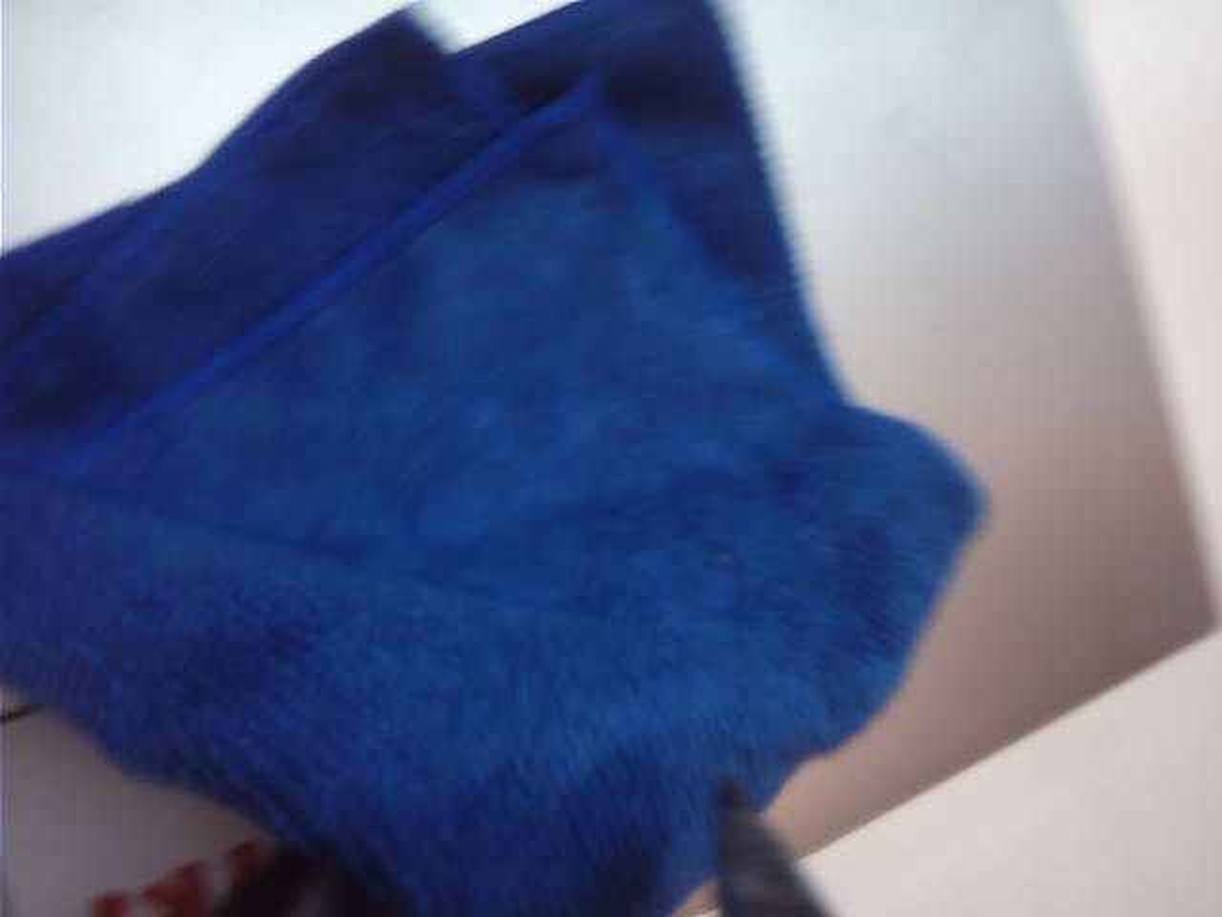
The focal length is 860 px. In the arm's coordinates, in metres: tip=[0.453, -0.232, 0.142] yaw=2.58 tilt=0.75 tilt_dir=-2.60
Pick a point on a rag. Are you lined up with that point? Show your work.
Rag: at (480, 497)
Spot straight below the gripper: (453, 740)
Offset right in the image ≈ 0.007 m
Offset up in the image ≈ 0.040 m
Image right, in the arm's axes = (cos(yaw), sin(yaw)) = (cos(2.58), sin(2.58)) = (-0.846, 0.533)
Image up, in the arm's axes = (-sin(yaw), cos(yaw)) = (-0.533, -0.846)
Move = offset right * image right + offset up * image up = 0.007 * (-0.846, 0.533) + 0.040 * (-0.533, -0.846) = (-0.027, -0.030) m
Target = tip + move = (0.453, -0.232) + (-0.027, -0.030) = (0.426, -0.262) m
Distance to move = sqrt((-0.027)^2 + (-0.030)^2) = 0.040 m
Lined up (within 0.02 m)? 0.040 >= 0.02, so no
